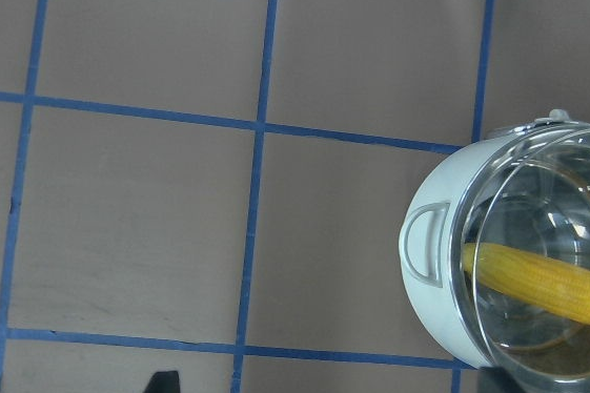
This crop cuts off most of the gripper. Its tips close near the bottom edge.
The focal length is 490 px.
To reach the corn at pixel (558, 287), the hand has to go right.
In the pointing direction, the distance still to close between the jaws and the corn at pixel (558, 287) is 29.8 cm.
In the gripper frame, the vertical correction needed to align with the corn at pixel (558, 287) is 5.2 cm down.
